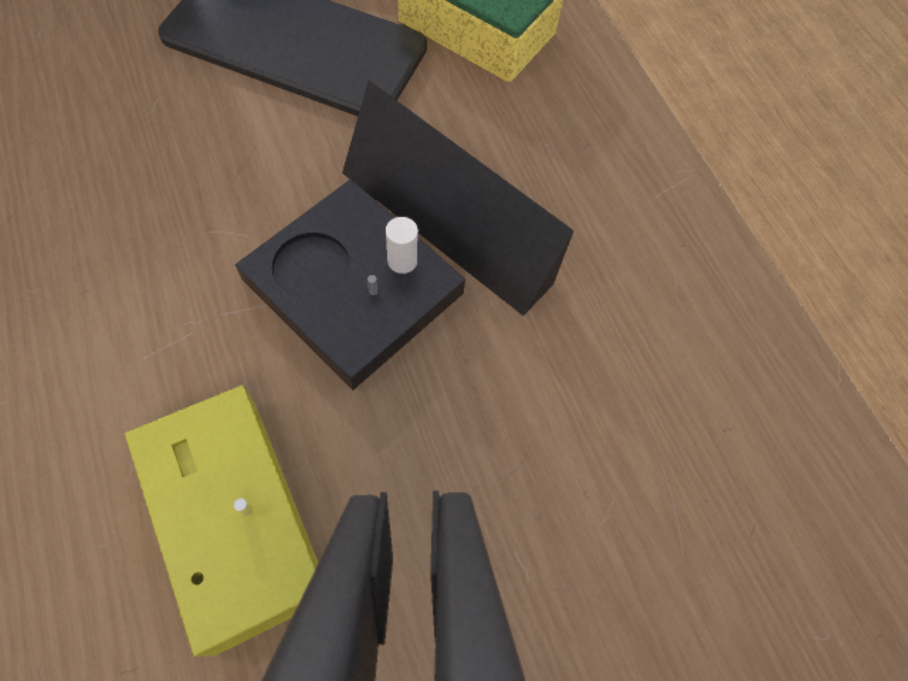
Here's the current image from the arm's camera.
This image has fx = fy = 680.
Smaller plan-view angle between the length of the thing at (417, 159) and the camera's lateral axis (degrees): 41°
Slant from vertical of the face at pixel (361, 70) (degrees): 90°
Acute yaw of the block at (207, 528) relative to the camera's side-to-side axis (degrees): 64°
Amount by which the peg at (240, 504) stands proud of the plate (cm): 1 centimetre
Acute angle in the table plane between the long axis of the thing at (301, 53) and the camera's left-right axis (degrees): 22°
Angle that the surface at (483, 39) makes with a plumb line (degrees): 0°
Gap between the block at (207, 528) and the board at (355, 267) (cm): 4 centimetres
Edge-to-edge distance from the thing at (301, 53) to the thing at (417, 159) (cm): 2 centimetres
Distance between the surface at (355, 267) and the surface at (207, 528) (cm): 14 centimetres
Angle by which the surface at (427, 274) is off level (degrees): 0°
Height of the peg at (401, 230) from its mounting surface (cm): 3 centimetres
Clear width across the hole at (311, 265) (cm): 4 centimetres
